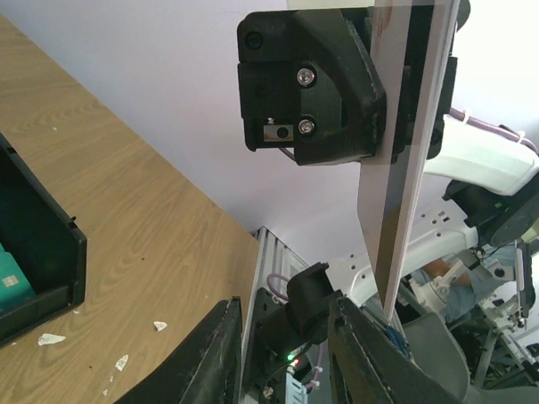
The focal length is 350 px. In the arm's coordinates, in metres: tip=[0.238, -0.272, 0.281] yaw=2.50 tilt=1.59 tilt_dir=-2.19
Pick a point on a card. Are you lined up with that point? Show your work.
Card: at (408, 155)
Spot straight below the gripper: (284, 319)
Error right in the image ≈ -0.015 m, ignoring height (the point only appears right of the landing spot because of the viewpoint)
Error up in the image ≈ -0.004 m
Image right, in the arm's axes = (cos(yaw), sin(yaw)) = (cos(2.50), sin(2.50)) = (-0.801, 0.598)
Image up, in the arm's axes = (-sin(yaw), cos(yaw)) = (-0.598, -0.801)
Move = error right × image right + error up × image up = -0.015 × (-0.801, 0.598) + (-0.004) × (-0.598, -0.801) = (0.014, -0.006) m
New position = tip + move = (0.238, -0.272) + (0.014, -0.006) = (0.252, -0.278) m
Distance to move = √(0.014² + (-0.006)²) = 0.015 m
Lined up (within 0.02 m)? 0.015 < 0.02, so yes
